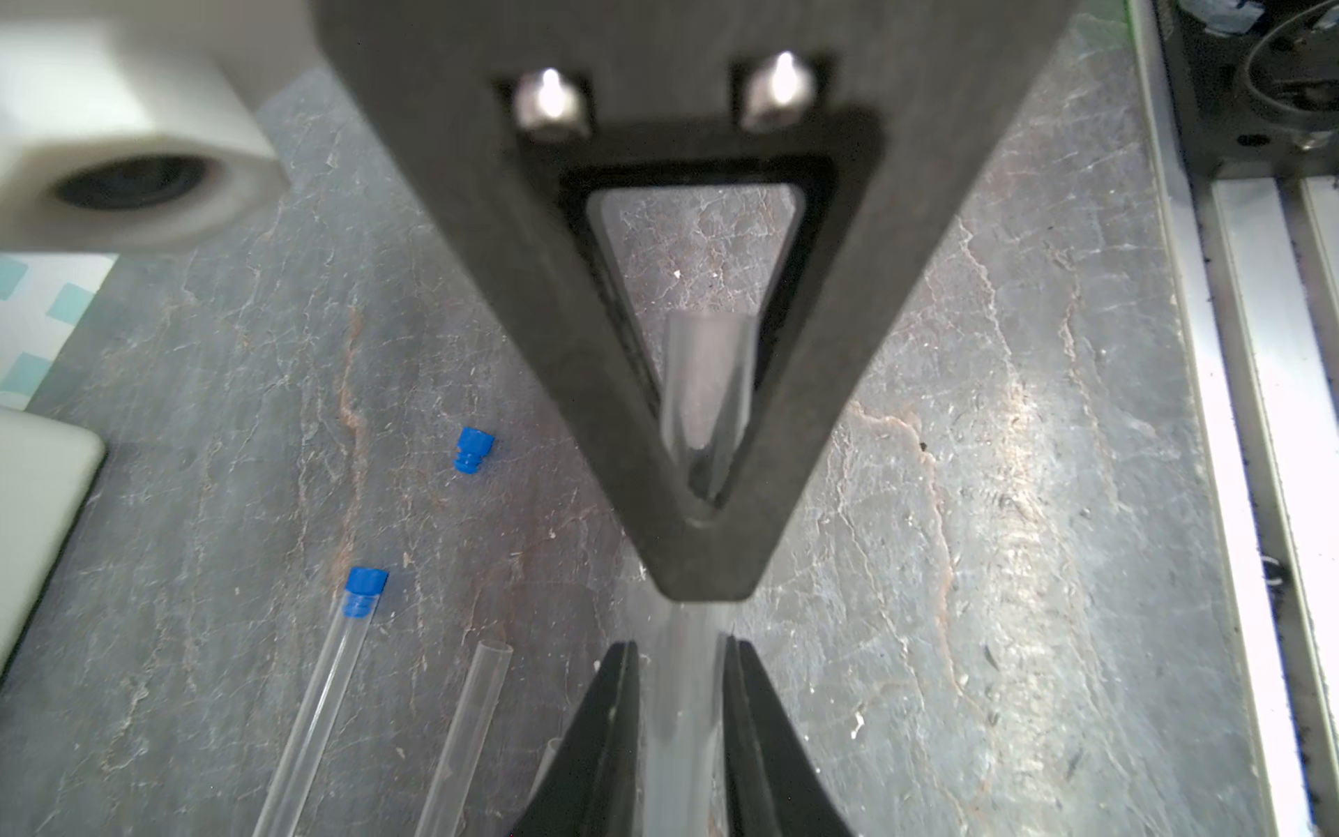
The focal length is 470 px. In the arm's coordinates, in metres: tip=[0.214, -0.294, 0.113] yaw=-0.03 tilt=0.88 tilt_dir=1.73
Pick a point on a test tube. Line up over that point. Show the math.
Test tube: pixel (309, 736)
Spot straight below the gripper: (678, 670)
Offset right in the image ≈ -0.198 m
Offset up in the image ≈ -0.038 m
Image right, in the arm's axes = (cos(yaw), sin(yaw)) = (cos(-0.03), sin(-0.03)) = (1.000, -0.030)
Image up, in the arm's axes = (-sin(yaw), cos(yaw)) = (0.030, 1.000)
Move = offset right * image right + offset up * image up = -0.198 * (1.000, -0.030) + (-0.038) * (0.030, 1.000) = (-0.199, -0.032) m
New position = tip + move = (0.214, -0.294) + (-0.199, -0.032) = (0.015, -0.326) m
Length of the move = sqrt((-0.199)^2 + (-0.032)^2) = 0.202 m
Lined up before the move (within 0.02 m)? 0.202 >= 0.02, so no
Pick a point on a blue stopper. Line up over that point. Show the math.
Blue stopper: pixel (476, 443)
Spot straight below the gripper: (678, 670)
Offset right in the image ≈ -0.124 m
Offset up in the image ≈ 0.084 m
Image right, in the arm's axes = (cos(yaw), sin(yaw)) = (cos(-0.03), sin(-0.03)) = (1.000, -0.030)
Image up, in the arm's axes = (-sin(yaw), cos(yaw)) = (0.030, 1.000)
Move = offset right * image right + offset up * image up = -0.124 * (1.000, -0.030) + 0.084 * (0.030, 1.000) = (-0.121, 0.088) m
New position = tip + move = (0.214, -0.294) + (-0.121, 0.088) = (0.093, -0.206) m
Length of the move = sqrt((-0.121)^2 + 0.088^2) = 0.150 m
Lined up before the move (within 0.02 m)? 0.150 >= 0.02, so no
